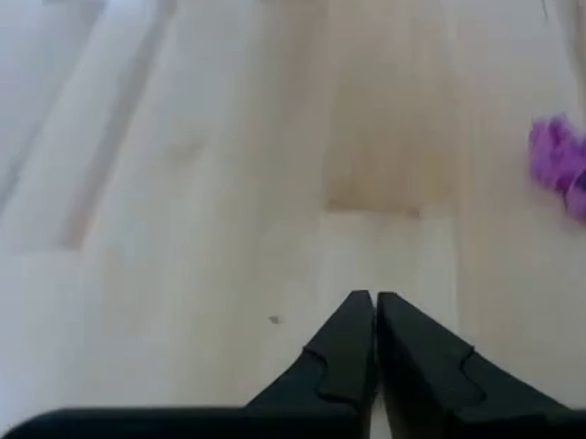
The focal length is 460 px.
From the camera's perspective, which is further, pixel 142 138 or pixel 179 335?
pixel 142 138

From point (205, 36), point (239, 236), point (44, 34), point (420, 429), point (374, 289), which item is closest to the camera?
point (420, 429)

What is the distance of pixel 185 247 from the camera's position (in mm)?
161

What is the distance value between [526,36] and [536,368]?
5.13 inches

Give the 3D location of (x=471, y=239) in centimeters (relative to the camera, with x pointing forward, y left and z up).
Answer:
(13.7, -5.5, -0.6)

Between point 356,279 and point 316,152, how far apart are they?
0.174 ft

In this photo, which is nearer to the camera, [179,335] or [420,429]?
[420,429]

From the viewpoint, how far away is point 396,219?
147 millimetres

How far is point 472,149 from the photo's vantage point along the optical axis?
0.153 m

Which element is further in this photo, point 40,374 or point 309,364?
point 40,374

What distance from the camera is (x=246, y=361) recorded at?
0.442 ft

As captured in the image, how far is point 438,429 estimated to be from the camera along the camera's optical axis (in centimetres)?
6.0

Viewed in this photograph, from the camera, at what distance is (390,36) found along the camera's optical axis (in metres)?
0.193

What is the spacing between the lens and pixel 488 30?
181 mm

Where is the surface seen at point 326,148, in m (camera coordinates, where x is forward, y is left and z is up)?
(0.169, -0.013, 0.026)

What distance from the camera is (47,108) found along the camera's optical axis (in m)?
0.220

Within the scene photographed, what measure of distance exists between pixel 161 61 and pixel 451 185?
5.77 inches

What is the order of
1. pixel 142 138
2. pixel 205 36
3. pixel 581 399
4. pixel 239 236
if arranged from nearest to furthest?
1. pixel 581 399
2. pixel 239 236
3. pixel 142 138
4. pixel 205 36

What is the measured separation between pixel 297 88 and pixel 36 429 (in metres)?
0.169

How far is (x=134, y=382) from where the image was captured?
0.140 meters

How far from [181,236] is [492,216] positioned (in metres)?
0.104

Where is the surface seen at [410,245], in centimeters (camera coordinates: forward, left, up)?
(14.1, -3.7, -0.8)
